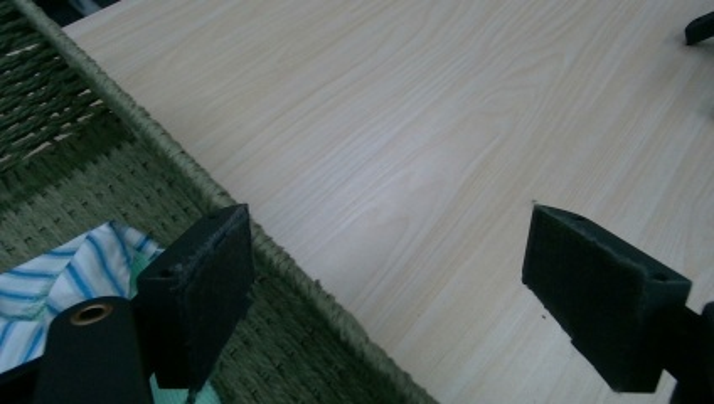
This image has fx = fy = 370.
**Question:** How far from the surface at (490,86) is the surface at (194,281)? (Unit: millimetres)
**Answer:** 319

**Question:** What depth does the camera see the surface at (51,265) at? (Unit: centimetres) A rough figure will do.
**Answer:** 21

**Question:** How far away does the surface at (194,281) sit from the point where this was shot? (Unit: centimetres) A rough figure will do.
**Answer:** 7

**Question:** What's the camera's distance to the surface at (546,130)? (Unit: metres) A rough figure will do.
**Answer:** 0.30

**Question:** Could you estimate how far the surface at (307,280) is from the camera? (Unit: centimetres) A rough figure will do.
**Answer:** 12

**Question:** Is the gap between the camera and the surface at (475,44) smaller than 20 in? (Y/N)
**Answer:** Y

